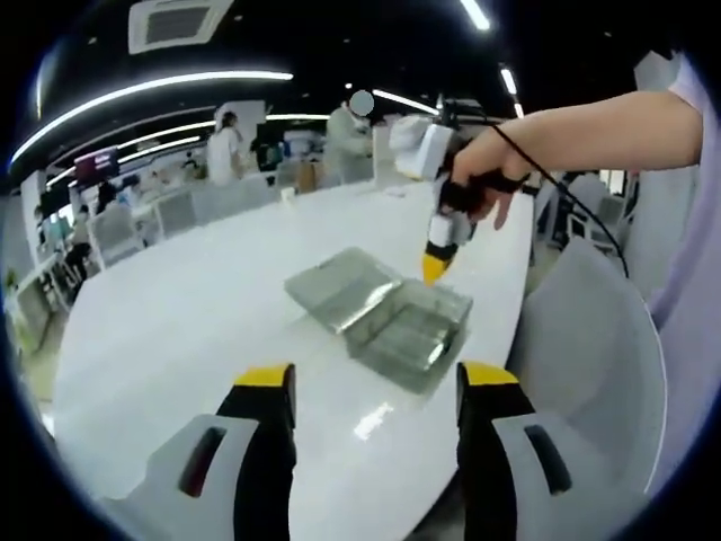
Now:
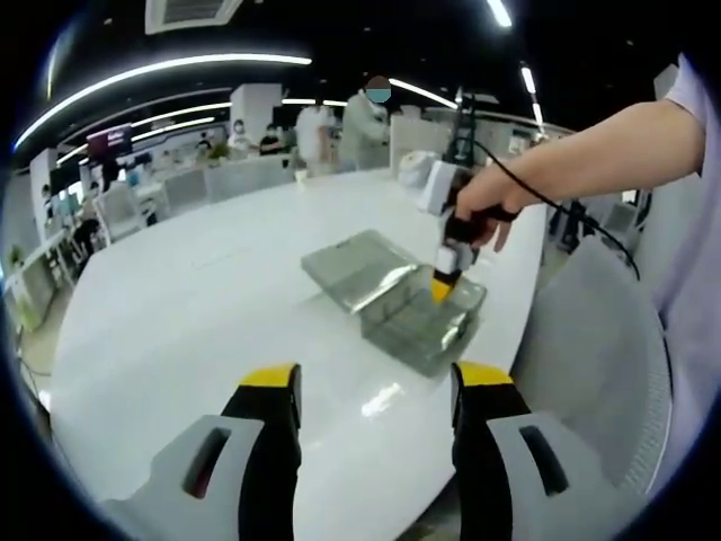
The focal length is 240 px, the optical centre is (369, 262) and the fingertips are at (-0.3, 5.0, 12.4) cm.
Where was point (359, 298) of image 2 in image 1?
[345, 318]
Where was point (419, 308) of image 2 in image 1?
[405, 323]
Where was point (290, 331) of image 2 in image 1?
[278, 354]
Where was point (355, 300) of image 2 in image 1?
[340, 320]
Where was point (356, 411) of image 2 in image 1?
[348, 429]
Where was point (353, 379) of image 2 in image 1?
[342, 398]
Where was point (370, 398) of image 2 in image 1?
[360, 416]
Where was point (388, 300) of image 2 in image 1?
[373, 318]
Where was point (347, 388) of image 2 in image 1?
[338, 407]
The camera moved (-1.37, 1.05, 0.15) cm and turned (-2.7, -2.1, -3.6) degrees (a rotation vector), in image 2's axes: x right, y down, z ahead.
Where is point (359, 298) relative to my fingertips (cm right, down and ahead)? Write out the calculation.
In image 1: (345, 318)
Lens distortion: small
With the camera's turn undone = (345, 318) rotated by (2.7, 2.1, 3.6) degrees = (351, 305)
Parallax in x = 351 - 359 = -8 px, too small to triangulate
Depth by eye ~ 32.4 cm
Right of the camera = (x - centre x) * depth / focal length = (359 - 369) * 32.4 / 240 = -1.4 cm
Down from the camera = (y - centre y) * depth / focal length = (298 - 262) * 32.4 / 240 = 4.9 cm
Offset = (right, down, depth) - fingertips = (-1.4, 4.9, 32.4) - (-0.3, 5.0, 12.4) = (-1.1, -0.1, 20.0) cm
Between the fingers? no
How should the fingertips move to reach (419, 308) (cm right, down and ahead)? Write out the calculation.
In image 1: (405, 323)
Lens distortion: small
With the camera's turn undone = (405, 323) rotated by (2.7, 2.1, 3.6) degrees = (410, 314)
Parallax in x = 410 - 419 = -9 px, too small to triangulate
Depth by eye ~ 36.3 cm
Right of the camera ~ 7.7 cm
Down from the camera ~ 7.2 cm
Offset = (right, down, depth) - fingertips = (7.7, 7.2, 36.3) - (-0.3, 5.0, 12.4) = (8.0, 2.2, 23.9) cm
Between the fingers? no
